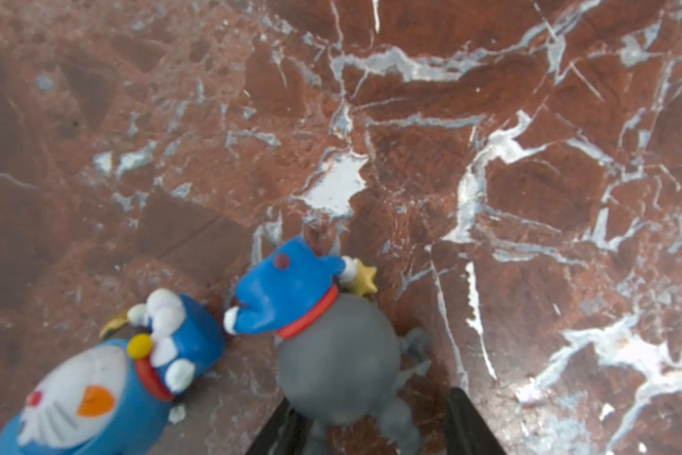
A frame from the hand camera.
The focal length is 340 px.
- A mislabeled point sits on the blue-headed toy located at <91, 422> although it was supposed to mark the grey toy located at <342, 377>. Is the mistake an offset to the right or left?
- left
- If I drag the grey toy located at <342, 377> straight away from the blue-headed toy located at <91, 422>, which way does it move in the image, left or right?
- right
